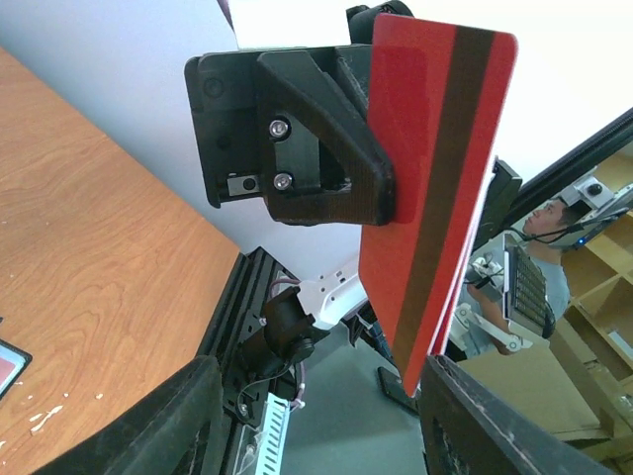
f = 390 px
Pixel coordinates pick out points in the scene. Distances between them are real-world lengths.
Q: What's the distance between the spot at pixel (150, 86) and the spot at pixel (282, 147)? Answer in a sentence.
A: Measured point to point, the spot at pixel (150, 86) and the spot at pixel (282, 147) are 68.7 cm apart.
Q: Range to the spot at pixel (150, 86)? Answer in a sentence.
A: From the viewpoint of this photo, the spot at pixel (150, 86) is 71.9 cm away.
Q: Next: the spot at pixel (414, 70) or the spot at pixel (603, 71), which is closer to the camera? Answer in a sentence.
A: Checking the spot at pixel (414, 70) against the spot at pixel (603, 71), the one with less depth is the spot at pixel (414, 70).
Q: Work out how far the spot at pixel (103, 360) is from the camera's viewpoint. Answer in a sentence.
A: From the viewpoint of this photo, the spot at pixel (103, 360) is 42.7 cm away.
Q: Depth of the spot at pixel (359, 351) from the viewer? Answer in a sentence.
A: The camera is separated from the spot at pixel (359, 351) by 90.2 cm.
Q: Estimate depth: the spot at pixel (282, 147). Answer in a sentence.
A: The z-distance from the camera to the spot at pixel (282, 147) is 15.0 cm.
